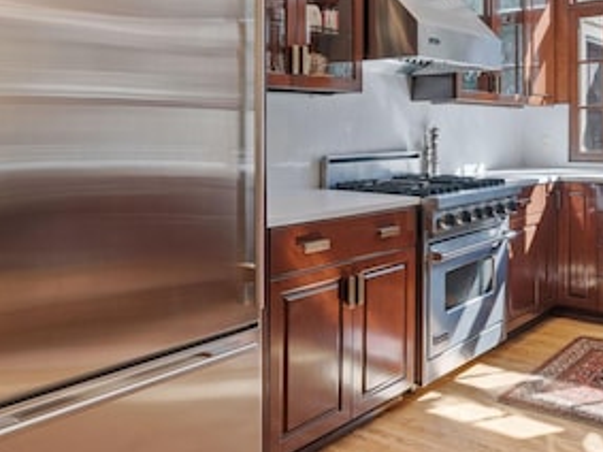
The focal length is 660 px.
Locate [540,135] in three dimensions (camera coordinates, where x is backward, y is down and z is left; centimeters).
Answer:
(-482, -68, -182)

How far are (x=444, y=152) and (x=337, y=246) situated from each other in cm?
181

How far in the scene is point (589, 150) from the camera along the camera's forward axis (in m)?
4.66

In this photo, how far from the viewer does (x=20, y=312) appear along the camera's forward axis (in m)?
1.74

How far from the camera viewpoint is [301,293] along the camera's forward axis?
2434mm

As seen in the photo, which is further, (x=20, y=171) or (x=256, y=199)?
(x=256, y=199)

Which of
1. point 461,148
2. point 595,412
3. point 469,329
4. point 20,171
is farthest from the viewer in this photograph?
point 461,148

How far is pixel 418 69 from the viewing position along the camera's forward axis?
12.1 ft

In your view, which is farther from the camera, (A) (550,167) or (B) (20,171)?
(A) (550,167)

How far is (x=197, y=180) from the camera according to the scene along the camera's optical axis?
2.02m

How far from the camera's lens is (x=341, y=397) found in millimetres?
2657

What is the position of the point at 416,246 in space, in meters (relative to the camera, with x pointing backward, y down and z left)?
(-2.94, 0.09, -0.52)

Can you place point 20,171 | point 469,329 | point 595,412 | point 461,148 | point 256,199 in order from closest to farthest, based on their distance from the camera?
point 20,171 → point 256,199 → point 595,412 → point 469,329 → point 461,148

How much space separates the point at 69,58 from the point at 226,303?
85cm

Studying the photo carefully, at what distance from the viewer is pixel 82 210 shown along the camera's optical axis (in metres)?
1.81

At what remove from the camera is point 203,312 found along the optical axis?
2.11m

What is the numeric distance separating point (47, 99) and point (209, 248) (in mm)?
620

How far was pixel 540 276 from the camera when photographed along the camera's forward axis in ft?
12.8

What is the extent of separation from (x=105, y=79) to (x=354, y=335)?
139cm

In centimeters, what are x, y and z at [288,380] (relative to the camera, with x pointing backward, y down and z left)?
(-244, 52, 2)

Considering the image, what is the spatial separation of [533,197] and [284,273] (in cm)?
201

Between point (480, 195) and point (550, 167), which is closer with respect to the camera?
point (480, 195)

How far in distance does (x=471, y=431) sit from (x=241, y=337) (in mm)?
1120
